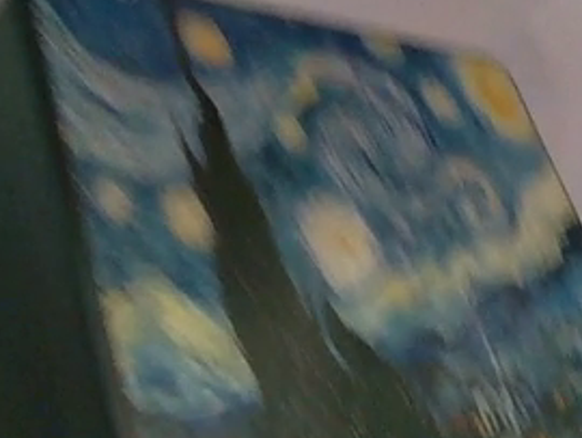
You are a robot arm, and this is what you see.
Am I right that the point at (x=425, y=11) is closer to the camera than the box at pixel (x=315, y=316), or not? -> no
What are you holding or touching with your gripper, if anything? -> I can't see my gripper in this view, so I can't tell whether it is holding or touching anything.
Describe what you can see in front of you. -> A flat surface with a rounded corner fills most of the view, tilted and slightly blurred, and it is printed with a picture like Van Gogh's The Starry Night. The picture has a swirling blue sky, glowing yellow spots and a tall dark tree shape. There is a dark area along the left edge and a plain pale background at the upper right.
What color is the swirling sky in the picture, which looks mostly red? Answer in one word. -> Blue
